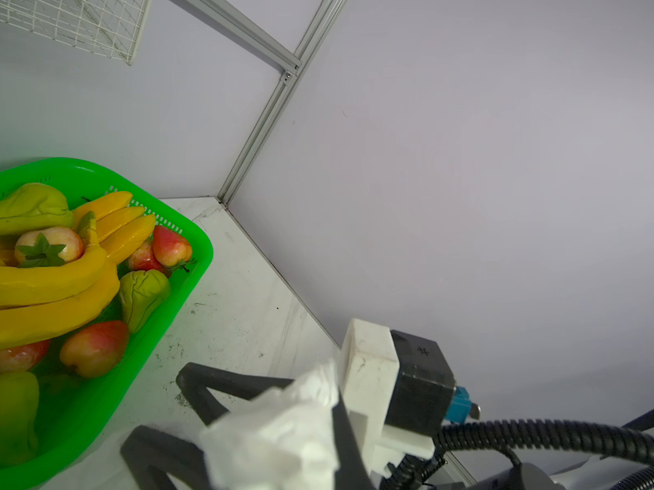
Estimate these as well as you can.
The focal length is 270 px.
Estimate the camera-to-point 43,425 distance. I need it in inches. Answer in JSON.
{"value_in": 11.1}
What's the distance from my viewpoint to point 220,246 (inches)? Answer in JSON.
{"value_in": 25.8}
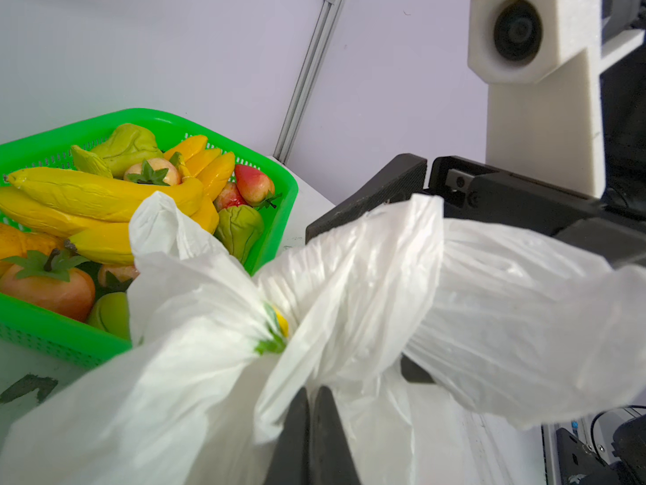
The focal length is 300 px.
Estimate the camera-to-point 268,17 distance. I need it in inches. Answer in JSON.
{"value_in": 22.1}
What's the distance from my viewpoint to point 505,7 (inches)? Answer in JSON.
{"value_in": 4.2}
